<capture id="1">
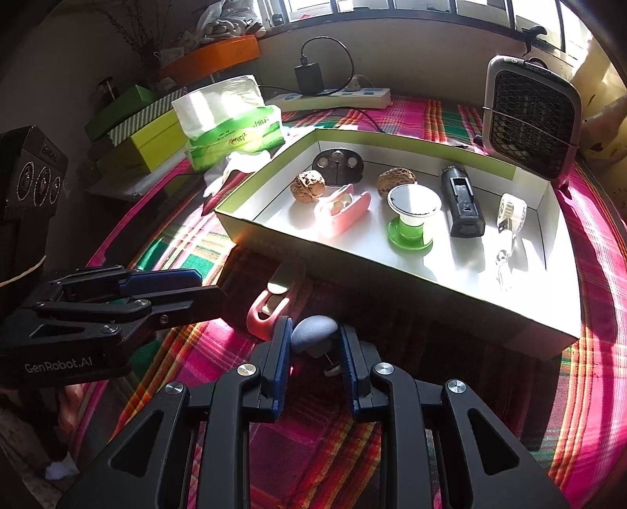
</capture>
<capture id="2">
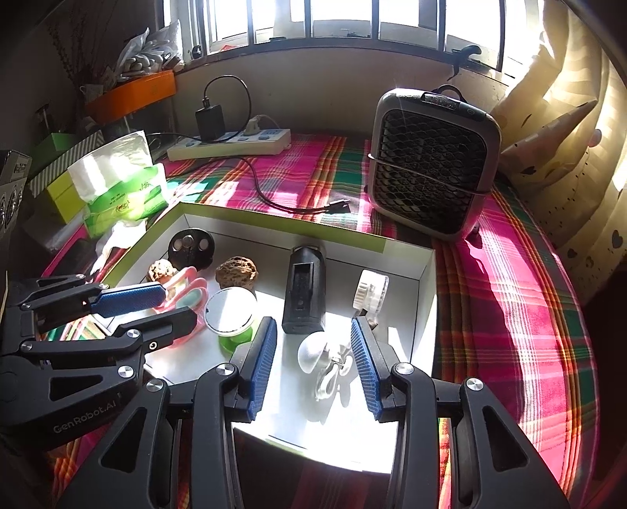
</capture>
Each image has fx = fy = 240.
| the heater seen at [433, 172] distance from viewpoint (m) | 0.17 |
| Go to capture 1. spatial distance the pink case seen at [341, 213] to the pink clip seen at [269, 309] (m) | 0.08 |
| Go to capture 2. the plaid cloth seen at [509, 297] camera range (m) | 0.17 |
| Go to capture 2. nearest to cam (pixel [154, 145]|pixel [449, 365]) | pixel [449, 365] |
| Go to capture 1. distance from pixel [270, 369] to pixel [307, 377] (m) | 0.04 |
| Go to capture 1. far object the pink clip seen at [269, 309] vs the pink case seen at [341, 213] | pink case |
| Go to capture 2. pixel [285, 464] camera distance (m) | 0.10 |
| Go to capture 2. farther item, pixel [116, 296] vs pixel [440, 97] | pixel [440, 97] |
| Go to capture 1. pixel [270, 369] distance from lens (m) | 0.08 |
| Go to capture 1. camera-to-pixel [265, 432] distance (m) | 0.10 |
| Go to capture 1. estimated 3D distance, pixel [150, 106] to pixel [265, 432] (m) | 0.57 |
